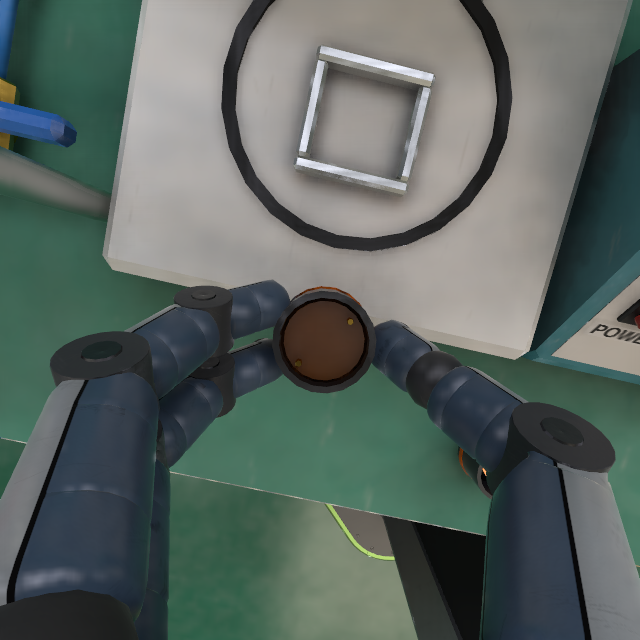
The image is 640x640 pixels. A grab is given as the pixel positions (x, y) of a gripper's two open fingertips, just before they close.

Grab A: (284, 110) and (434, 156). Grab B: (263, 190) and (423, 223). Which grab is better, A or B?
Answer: A

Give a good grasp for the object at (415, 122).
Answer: [[280, 106], [442, 145]]

